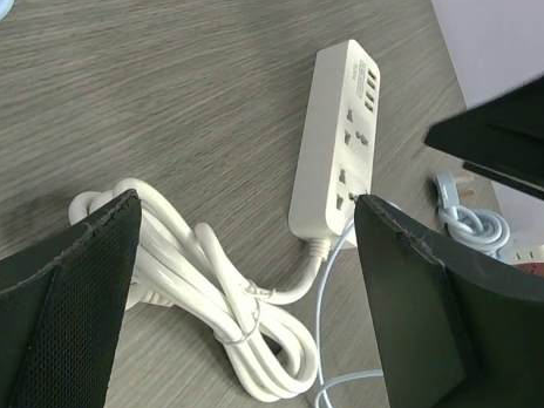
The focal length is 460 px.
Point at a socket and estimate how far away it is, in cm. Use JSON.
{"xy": [337, 149], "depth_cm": 31.2}
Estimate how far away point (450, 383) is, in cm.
8.0
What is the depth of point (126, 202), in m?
0.135
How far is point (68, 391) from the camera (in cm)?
9.1
